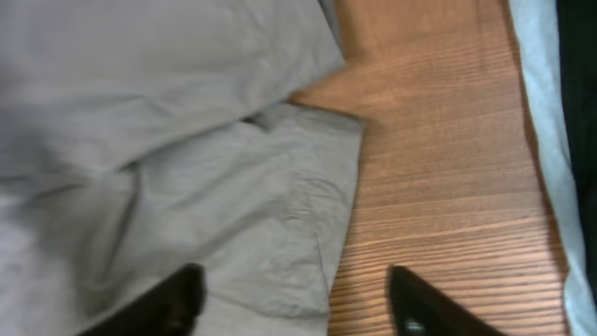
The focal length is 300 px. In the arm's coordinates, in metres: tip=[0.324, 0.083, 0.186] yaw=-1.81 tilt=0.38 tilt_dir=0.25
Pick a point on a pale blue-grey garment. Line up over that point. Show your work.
Pale blue-grey garment: at (576, 301)
Going straight down, the gripper lands at: (334, 186)
Error right in the picture: about 0.204 m
Error up in the picture: about -0.089 m
Picture right, in the arm's axes = (cos(yaw), sin(yaw)) = (cos(-1.81), sin(-1.81)) = (-0.237, -0.972)
Picture up, in the arm's axes = (-sin(yaw), cos(yaw)) = (0.972, -0.237)
Move = error right * picture right + error up * picture up = 0.204 * (-0.237, -0.972) + (-0.089) * (0.972, -0.237) = (-0.135, -0.177) m
Goal = tip + move = (0.324, 0.083) + (-0.135, -0.177) = (0.189, -0.094) m
Length of the move = sqrt((-0.135)^2 + (-0.177)^2) = 0.223 m
Lined up to begin with (within 0.02 m)? 0.223 >= 0.02, so no
